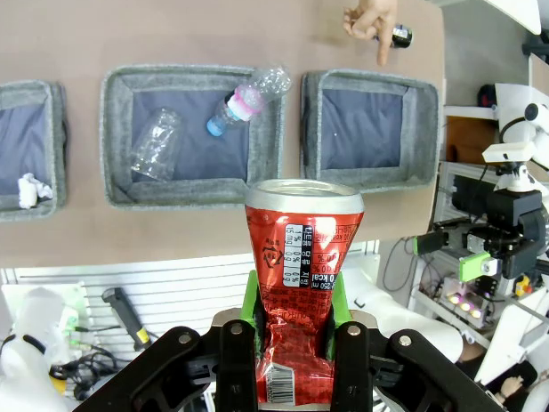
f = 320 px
measured depth of the dented red can at (x=302, y=252) = 4.3 in.
nearest pick (pixel (x=445, y=195), pixel (x=545, y=173)) = Pixel (x=545, y=173).
pixel (x=515, y=63)–the dented red can at (x=302, y=252) distance = 115.6 in.
pixel (x=496, y=220) distance from viewpoint = 12.9 in.
camera range to pixel (x=228, y=305) = 31.8 in.
distance between pixel (x=445, y=195) and pixel (x=228, y=305) = 58.7 in.
